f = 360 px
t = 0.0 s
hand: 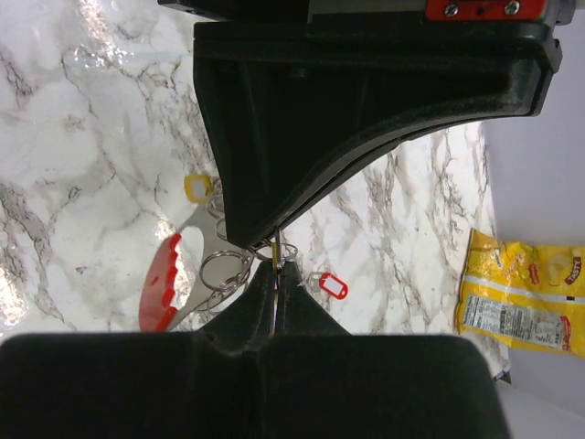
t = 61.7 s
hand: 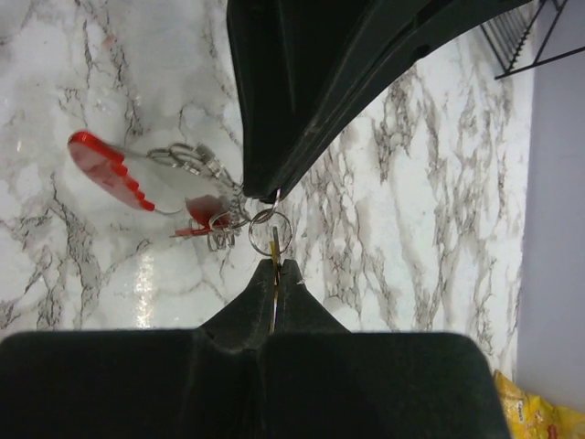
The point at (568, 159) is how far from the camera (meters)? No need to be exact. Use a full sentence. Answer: Along the camera's viewing axis, the point at (568, 159) is 0.54 m out.
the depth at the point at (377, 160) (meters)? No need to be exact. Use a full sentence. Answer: The point at (377, 160) has a depth from the camera of 0.41 m.
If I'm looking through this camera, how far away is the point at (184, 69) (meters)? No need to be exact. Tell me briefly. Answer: The depth of the point at (184, 69) is 0.29 m.
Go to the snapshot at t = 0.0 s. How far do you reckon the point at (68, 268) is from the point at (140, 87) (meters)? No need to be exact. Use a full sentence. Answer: The direct distance between the point at (68, 268) and the point at (140, 87) works out to 0.18 m.
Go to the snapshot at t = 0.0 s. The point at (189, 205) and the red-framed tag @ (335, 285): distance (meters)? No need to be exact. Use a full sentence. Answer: Measured point to point, the point at (189, 205) and the red-framed tag @ (335, 285) are 0.21 m apart.
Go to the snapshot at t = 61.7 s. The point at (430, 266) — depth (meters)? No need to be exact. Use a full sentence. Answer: Relative to the camera, the point at (430, 266) sits at a depth of 0.46 m.
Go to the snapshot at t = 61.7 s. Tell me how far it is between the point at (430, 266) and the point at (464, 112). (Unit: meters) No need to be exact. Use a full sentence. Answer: The point at (464, 112) lies at a distance from the point at (430, 266) of about 0.22 m.
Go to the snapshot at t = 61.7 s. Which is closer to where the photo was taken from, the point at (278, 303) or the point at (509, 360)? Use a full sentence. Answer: The point at (278, 303) and the point at (509, 360) differ in depth, and the closer of them is the point at (278, 303).
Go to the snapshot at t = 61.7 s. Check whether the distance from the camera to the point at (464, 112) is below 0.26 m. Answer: no
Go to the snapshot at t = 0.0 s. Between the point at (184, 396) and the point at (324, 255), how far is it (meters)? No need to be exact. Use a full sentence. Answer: The straight-line distance between the point at (324, 255) and the point at (184, 396) is 0.42 m.
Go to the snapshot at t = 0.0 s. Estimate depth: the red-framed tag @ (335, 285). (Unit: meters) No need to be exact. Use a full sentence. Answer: From where the picture was taken, the red-framed tag @ (335, 285) is about 0.46 m away.
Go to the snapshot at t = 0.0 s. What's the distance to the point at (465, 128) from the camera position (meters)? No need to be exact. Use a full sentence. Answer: The distance between the lens and the point at (465, 128) is 0.56 m.
